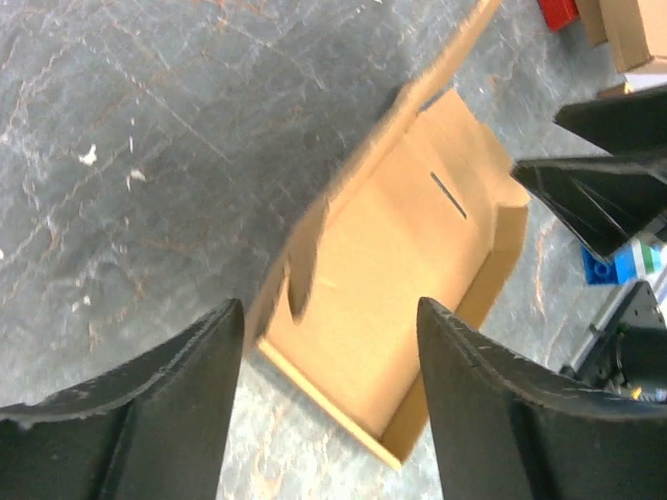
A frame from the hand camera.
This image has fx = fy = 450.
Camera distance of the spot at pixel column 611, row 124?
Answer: 12.2 inches
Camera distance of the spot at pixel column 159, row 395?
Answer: 3.1 inches
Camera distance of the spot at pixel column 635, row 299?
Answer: 19.5 inches
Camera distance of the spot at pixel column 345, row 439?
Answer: 11.7 inches
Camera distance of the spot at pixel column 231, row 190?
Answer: 10.8 inches
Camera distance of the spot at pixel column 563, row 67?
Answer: 19.2 inches
